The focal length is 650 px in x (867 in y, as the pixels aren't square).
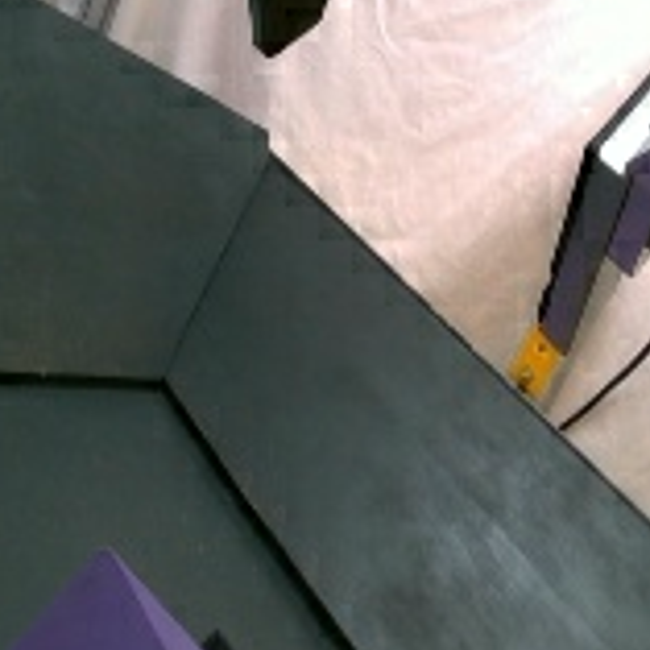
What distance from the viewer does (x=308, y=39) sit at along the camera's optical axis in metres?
0.78

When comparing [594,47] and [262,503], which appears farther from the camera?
[594,47]

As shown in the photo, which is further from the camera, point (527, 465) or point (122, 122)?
point (122, 122)

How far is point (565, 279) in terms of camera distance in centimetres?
12.1

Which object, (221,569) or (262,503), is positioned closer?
(221,569)

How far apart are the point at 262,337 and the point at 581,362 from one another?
0.945 ft

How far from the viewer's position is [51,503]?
386 mm

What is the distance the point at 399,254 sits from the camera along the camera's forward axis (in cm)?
67.7

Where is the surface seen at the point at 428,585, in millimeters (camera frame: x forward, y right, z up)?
(440, 70, -131)

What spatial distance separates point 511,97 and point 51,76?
16.97 inches

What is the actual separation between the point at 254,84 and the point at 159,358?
36.5 centimetres

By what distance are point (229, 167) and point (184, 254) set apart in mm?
93

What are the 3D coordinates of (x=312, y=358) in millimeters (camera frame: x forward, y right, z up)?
(539, -9, -20)

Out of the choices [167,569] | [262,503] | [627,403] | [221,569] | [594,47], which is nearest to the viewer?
[167,569]

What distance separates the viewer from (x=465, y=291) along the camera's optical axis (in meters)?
0.64

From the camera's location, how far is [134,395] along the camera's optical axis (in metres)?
0.51

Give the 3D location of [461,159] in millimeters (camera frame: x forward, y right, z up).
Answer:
(666, 143, 130)

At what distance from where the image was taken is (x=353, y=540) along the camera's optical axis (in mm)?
458

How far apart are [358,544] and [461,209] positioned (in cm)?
30.6

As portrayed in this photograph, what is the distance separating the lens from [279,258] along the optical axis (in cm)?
59.6

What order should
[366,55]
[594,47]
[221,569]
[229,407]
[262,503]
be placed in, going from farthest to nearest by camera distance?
[366,55], [594,47], [229,407], [262,503], [221,569]

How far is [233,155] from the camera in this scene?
2.062ft

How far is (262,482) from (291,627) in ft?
0.29
